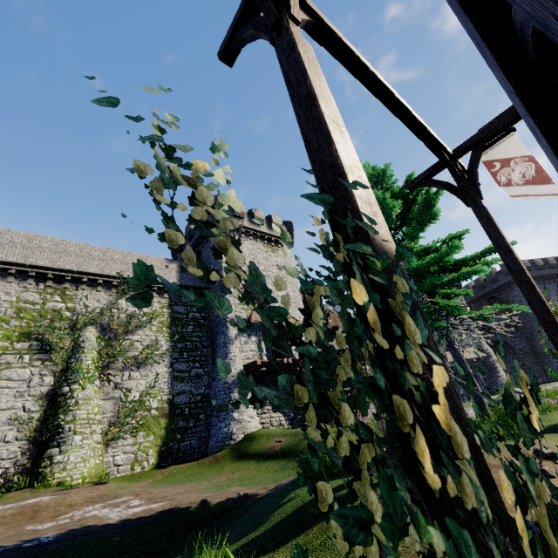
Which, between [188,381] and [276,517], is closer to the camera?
[276,517]

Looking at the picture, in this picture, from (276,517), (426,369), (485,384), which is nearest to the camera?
(426,369)

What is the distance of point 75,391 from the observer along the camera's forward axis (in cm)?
1725

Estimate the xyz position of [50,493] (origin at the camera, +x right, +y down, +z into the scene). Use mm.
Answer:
(-10517, 9876, 12820)

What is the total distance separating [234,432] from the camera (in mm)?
19500

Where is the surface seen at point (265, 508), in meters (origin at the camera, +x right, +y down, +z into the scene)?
(-0.28, 4.73, 5.74)

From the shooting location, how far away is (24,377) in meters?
16.8

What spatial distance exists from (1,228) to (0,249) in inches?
65.0

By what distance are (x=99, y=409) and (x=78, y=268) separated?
10166 millimetres

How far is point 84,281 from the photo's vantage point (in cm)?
2081

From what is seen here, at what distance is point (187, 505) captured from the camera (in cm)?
902

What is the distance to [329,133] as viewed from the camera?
2.13m

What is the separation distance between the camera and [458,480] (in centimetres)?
77

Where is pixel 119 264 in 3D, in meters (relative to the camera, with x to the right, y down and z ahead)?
(-13.03, -1.18, 22.84)

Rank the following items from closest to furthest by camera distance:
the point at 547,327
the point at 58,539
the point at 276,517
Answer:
the point at 276,517 → the point at 547,327 → the point at 58,539

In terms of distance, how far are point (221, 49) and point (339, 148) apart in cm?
372

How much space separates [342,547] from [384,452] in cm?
48

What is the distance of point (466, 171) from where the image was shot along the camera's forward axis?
776cm

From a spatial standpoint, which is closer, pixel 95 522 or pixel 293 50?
pixel 293 50

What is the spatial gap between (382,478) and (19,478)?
2241 centimetres

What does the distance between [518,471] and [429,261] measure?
805cm

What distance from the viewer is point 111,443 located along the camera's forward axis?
58.7 feet

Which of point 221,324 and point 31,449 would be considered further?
point 221,324
